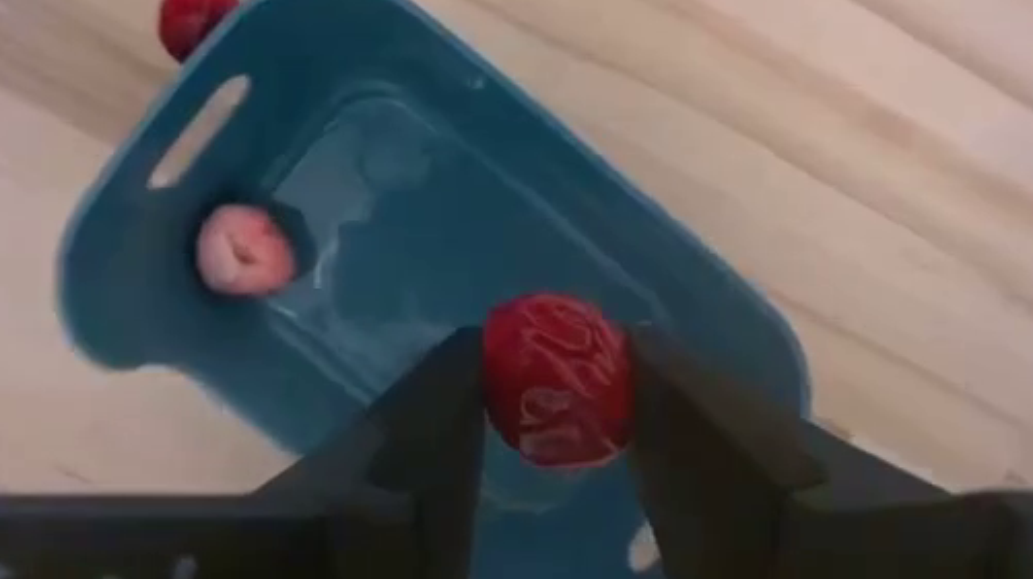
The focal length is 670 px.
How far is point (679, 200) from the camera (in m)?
0.20
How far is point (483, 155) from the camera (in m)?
0.19
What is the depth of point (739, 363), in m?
0.17
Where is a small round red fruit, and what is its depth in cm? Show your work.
Pixel: (555, 353)
Endpoints: (551, 292), (565, 467)
Size in pixels = √((565 − 551)² + (467 − 292)²) = 176 px
Real size ≈ 2.5 cm
Depth = focal length × real size ÷ size in pixels = 670 × 2.5 ÷ 176 = 9.5 cm
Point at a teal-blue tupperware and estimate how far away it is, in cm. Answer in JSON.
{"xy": [444, 229], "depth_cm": 19.7}
